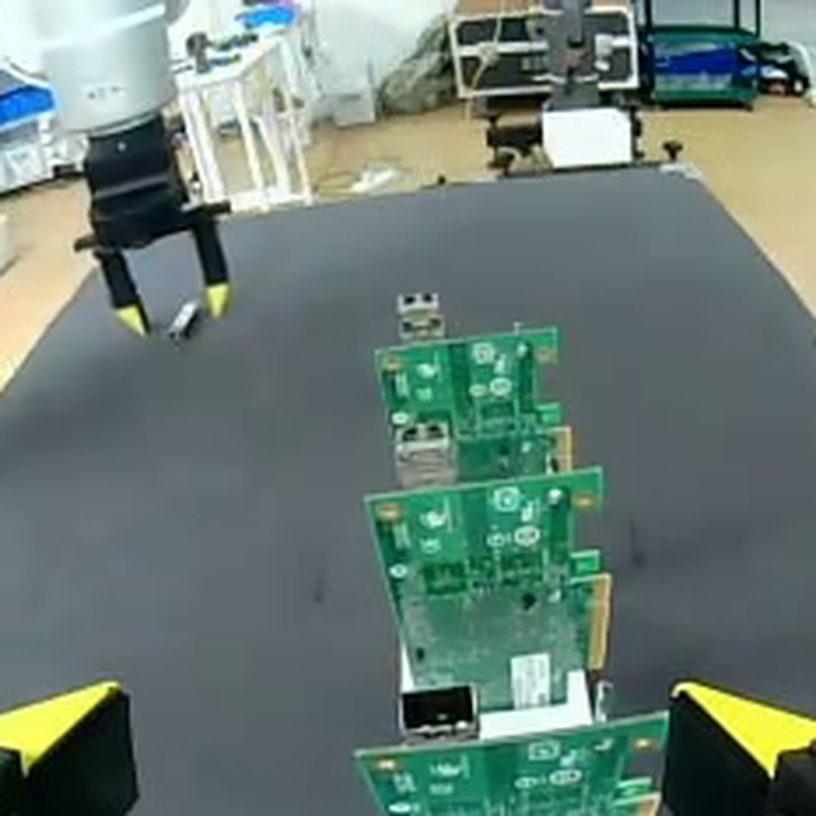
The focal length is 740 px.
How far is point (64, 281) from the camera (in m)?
2.802
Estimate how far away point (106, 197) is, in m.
0.487
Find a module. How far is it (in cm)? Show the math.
Position in the image: (492, 586)
Endpoints: (394, 608), (606, 582)
Size in pixels = √((606 - 394)² + (608 - 582)²) = 214 px
Actual size ≈ 6.8 cm
Distance from the camera = focal length · actual size / size in pixels = 740 · 6.8 / 214 = 23.5 cm
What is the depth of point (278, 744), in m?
0.302
